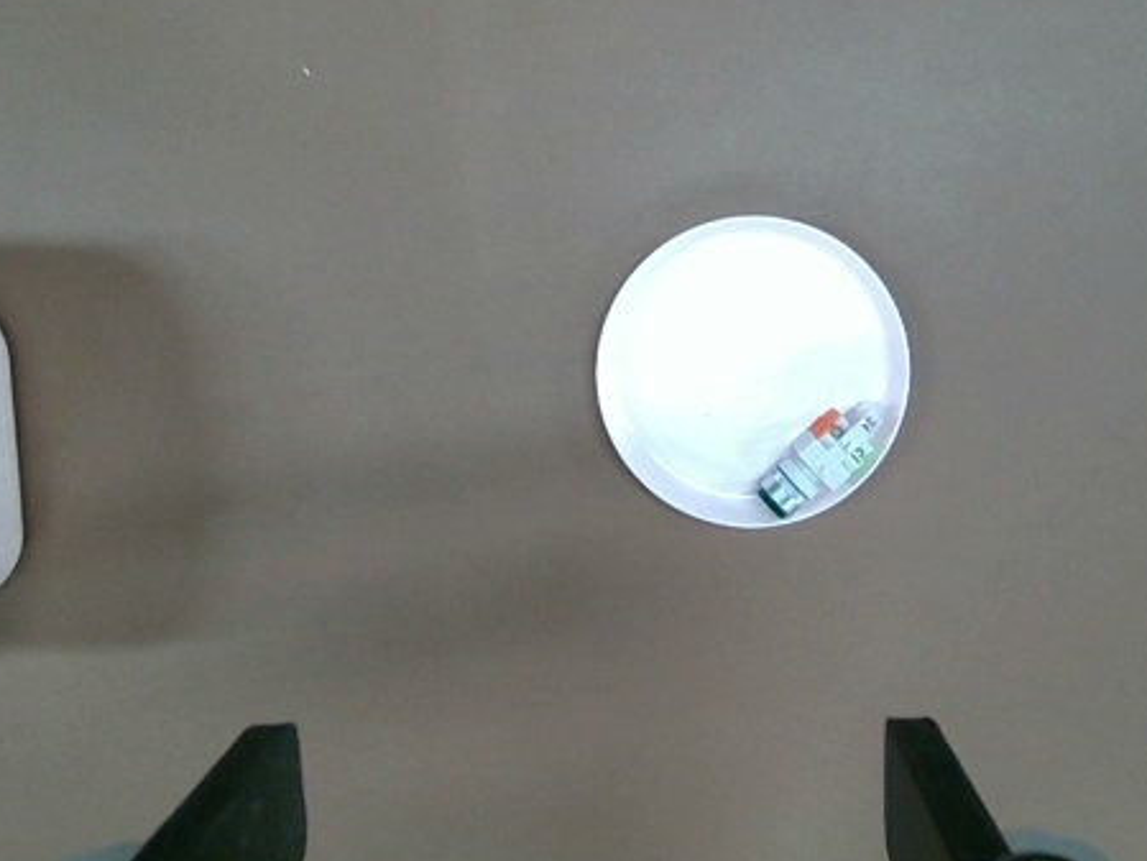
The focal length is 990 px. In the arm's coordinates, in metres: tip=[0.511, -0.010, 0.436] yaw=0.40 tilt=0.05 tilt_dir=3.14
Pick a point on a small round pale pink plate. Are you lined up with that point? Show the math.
Small round pale pink plate: at (719, 338)
Going straight down, the gripper lands at: (667, 408)
Offset right in the image ~ 0.032 m
Offset up in the image ~ 0.042 m
Image right, in the arm's axes = (cos(yaw), sin(yaw)) = (cos(0.40), sin(0.40)) = (0.921, 0.389)
Image up, in the arm's axes = (-sin(yaw), cos(yaw)) = (-0.389, 0.921)
Move = offset right * image right + offset up * image up = 0.032 * (0.921, 0.389) + 0.042 * (-0.389, 0.921) = (0.013, 0.051) m
Goal = tip + move = (0.511, -0.010) + (0.013, 0.051) = (0.524, 0.041) m
Length of the move = sqrt(0.013**2 + 0.051**2) = 0.053 m
Lined up (within 0.02 m)? 0.053 >= 0.02, so no
